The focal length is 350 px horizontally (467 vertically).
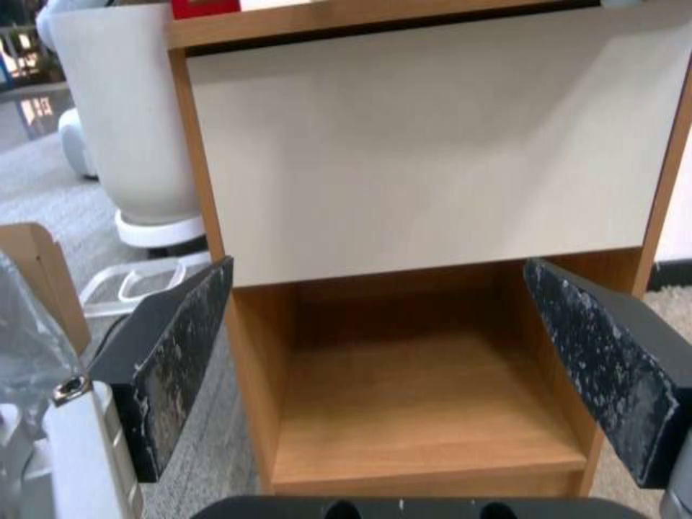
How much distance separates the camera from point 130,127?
0.815m

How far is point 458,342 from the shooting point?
22.06 inches

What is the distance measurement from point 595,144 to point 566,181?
2.6cm

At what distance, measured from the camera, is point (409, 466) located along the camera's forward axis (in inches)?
16.43

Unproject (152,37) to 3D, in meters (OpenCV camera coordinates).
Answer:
(-0.430, -0.371, 0.775)

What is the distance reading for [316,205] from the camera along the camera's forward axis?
0.279m

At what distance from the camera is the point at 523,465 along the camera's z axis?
0.403 metres

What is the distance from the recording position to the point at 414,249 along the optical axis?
0.982 feet

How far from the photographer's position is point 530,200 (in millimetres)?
280

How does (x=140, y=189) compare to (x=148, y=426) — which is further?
(x=140, y=189)

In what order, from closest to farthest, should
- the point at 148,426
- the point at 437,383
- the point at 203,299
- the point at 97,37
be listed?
the point at 148,426
the point at 203,299
the point at 437,383
the point at 97,37

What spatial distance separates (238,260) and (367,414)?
264mm

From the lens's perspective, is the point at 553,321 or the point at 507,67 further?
the point at 507,67

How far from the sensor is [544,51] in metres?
0.237

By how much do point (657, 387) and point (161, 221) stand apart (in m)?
1.014

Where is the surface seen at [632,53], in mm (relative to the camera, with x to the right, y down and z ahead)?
(193, -105, 236)

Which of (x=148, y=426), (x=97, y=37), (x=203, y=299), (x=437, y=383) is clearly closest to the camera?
(x=148, y=426)

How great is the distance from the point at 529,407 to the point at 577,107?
1.034 ft

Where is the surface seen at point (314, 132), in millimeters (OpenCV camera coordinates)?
(-23, -70, 257)

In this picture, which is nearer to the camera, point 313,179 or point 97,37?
point 313,179

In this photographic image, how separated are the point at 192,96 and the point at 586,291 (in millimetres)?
247

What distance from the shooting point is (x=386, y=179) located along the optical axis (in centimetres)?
27.2

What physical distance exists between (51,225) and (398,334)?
1.368m
